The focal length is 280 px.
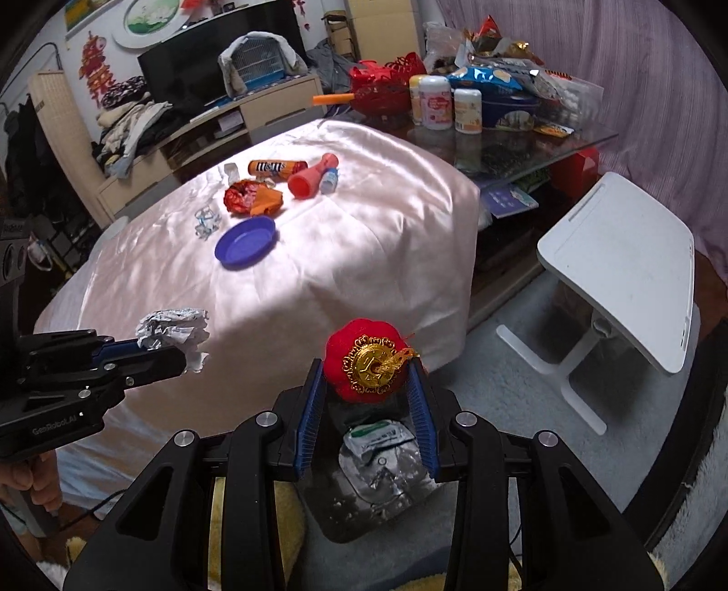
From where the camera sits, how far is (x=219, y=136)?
1.297 m

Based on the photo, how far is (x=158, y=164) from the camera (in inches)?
43.95

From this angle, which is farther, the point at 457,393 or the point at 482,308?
the point at 482,308

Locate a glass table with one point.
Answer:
(510, 137)

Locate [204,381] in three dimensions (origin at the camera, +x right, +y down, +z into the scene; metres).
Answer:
(-0.161, 0.083, 0.242)

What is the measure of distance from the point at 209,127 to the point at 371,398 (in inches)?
71.94

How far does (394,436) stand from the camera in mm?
460

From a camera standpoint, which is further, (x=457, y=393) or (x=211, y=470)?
(x=457, y=393)

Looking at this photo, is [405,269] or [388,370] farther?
[405,269]

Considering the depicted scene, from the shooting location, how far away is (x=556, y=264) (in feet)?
1.173

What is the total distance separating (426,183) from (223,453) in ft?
1.049

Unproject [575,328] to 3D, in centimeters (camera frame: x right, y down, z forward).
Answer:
(51.1, 6.9, 52.9)

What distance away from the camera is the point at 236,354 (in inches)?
9.78

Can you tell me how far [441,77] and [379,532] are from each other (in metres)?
0.834

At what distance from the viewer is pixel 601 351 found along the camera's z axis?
18.87 inches

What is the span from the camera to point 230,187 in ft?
1.118

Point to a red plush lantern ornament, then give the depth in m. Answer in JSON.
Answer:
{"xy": [364, 362], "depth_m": 0.105}

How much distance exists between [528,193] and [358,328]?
640 mm

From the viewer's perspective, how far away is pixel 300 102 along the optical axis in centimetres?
131.3
